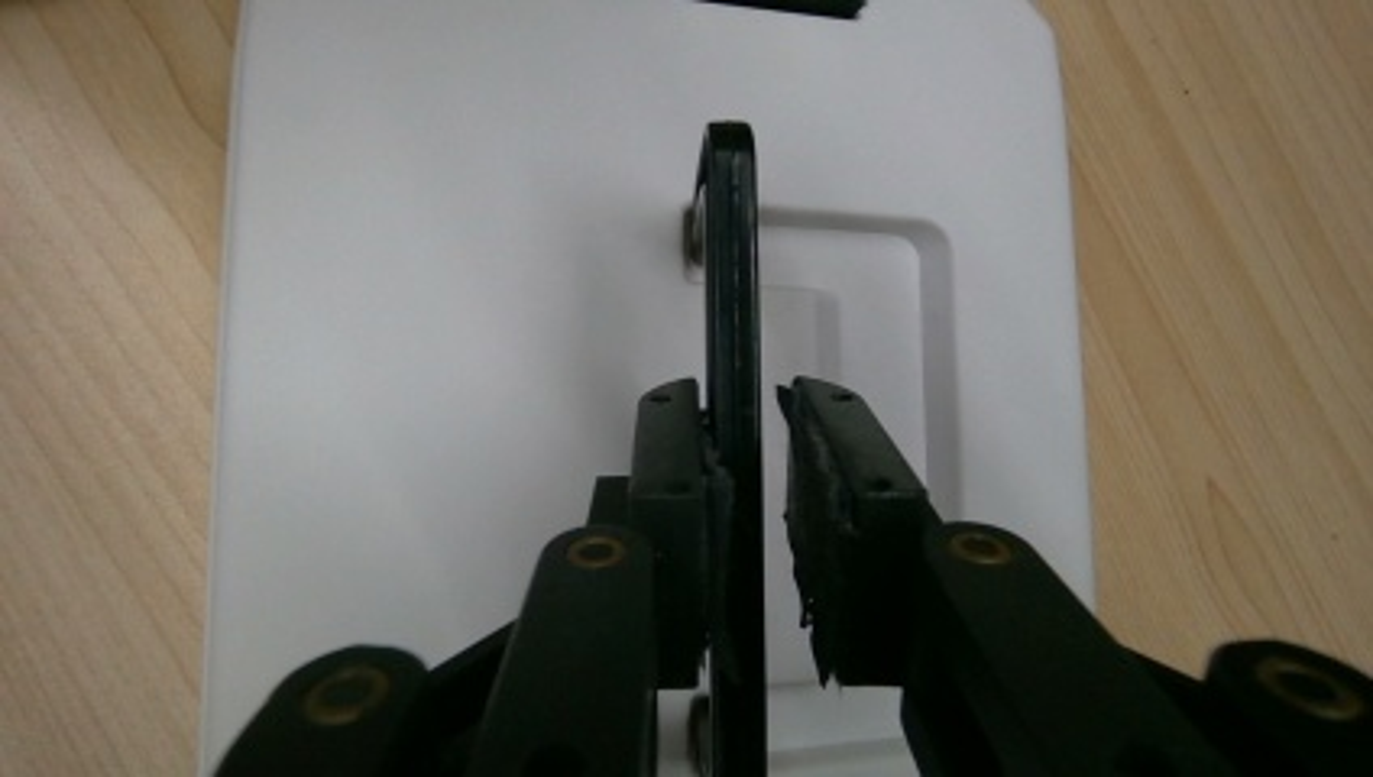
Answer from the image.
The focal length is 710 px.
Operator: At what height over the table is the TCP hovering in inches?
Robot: 2.0 in
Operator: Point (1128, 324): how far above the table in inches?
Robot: 0.0 in
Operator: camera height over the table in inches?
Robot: 6.3 in
